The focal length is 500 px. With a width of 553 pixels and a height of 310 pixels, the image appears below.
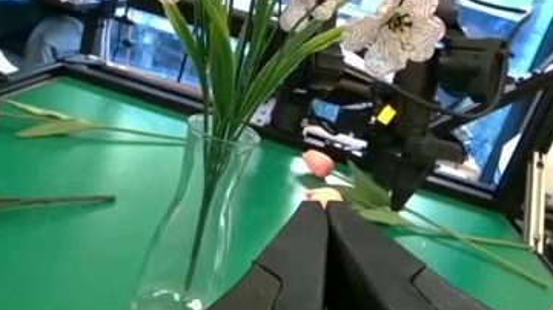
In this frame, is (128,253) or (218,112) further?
(128,253)

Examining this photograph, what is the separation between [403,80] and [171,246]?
376 millimetres

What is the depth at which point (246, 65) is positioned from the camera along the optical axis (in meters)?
0.278

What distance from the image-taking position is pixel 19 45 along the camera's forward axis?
2.376 metres

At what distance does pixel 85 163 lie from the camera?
0.546 metres

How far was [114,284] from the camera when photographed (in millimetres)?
384

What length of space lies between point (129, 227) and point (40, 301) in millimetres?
124

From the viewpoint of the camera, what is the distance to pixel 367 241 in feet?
0.272

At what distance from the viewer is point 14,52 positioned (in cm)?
239.3

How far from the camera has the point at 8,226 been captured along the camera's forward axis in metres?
0.405

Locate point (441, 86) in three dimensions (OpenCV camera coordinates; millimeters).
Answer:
(198, -82, 597)

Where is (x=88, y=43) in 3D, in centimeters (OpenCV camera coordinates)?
(-90.9, -53.8, 237.0)

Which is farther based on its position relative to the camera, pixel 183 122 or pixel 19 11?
pixel 19 11

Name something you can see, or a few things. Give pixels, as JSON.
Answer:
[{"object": "clear glass vase", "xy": [197, 226]}]

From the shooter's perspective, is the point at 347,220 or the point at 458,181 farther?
the point at 458,181

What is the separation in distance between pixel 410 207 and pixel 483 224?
11.4 cm

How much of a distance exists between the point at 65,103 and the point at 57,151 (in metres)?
0.148

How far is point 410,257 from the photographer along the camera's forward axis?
0.077m
